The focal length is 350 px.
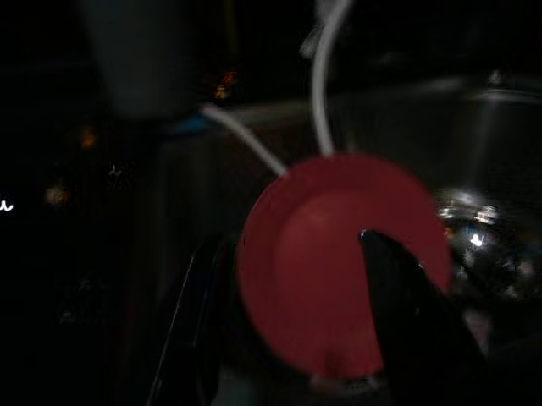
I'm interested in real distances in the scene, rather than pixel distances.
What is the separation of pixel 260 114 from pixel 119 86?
0.17 metres

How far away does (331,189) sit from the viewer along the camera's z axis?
337 millimetres

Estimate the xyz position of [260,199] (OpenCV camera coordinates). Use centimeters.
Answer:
(-1.1, 0.0, 31.0)

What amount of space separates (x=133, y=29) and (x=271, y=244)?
0.24 m

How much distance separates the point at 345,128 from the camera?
18.14 inches

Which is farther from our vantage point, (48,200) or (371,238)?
(48,200)

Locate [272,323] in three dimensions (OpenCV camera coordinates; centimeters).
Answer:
(0.0, 10.7, 29.7)

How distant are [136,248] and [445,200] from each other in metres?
0.46

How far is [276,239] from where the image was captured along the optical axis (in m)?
0.32

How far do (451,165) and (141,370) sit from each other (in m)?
0.54

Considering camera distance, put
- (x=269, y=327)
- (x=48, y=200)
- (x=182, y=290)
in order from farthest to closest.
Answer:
(x=269, y=327) → (x=48, y=200) → (x=182, y=290)

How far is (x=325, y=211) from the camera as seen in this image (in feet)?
1.10

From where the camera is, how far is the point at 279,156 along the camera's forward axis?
17.30 inches

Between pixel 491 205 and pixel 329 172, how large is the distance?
1.055 ft

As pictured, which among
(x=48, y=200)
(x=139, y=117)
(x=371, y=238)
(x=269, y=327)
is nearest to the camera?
(x=371, y=238)

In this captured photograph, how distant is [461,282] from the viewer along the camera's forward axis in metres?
0.39

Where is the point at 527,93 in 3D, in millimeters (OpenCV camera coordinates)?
(350, -145, 476)

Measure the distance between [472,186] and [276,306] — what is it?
380 mm

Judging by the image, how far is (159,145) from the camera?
386 mm

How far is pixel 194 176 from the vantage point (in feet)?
1.27

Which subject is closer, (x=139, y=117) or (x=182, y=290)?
(x=182, y=290)

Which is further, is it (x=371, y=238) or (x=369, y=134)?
(x=369, y=134)

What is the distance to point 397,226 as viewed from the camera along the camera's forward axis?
348mm
